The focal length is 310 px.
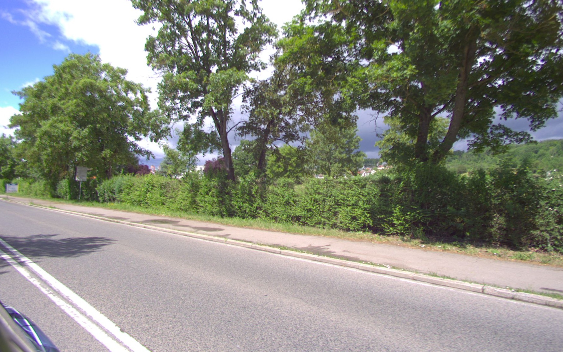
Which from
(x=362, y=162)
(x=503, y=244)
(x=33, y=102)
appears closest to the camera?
(x=503, y=244)

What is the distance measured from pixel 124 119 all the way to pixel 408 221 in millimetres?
24320

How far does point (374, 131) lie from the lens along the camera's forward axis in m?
12.6

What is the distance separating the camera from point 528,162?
24.4ft

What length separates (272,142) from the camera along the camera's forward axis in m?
16.5

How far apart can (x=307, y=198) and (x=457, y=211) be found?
490cm

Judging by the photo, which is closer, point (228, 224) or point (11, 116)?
point (228, 224)

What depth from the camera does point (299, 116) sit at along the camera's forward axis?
16784 millimetres

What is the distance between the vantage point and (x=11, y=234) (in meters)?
9.23

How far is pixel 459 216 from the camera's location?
8.19 metres

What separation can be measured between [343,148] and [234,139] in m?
41.3

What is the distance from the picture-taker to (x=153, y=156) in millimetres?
30067

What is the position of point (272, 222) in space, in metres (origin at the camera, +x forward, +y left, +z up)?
(12.47, 0.38, -1.82)

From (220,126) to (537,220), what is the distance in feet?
41.4

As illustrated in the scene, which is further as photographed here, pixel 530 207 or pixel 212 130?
pixel 212 130

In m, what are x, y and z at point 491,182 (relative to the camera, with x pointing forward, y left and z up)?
(7.74, -5.23, -0.15)

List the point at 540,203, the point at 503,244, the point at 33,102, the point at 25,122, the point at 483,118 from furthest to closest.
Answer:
the point at 25,122 > the point at 33,102 > the point at 483,118 > the point at 503,244 > the point at 540,203

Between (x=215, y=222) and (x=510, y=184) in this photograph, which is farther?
(x=215, y=222)

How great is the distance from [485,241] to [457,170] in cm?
212

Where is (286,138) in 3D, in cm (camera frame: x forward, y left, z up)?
(1554, -24, 183)

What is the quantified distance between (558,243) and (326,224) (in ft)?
20.1

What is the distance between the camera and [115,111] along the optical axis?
3010cm

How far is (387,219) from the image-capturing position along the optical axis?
364 inches
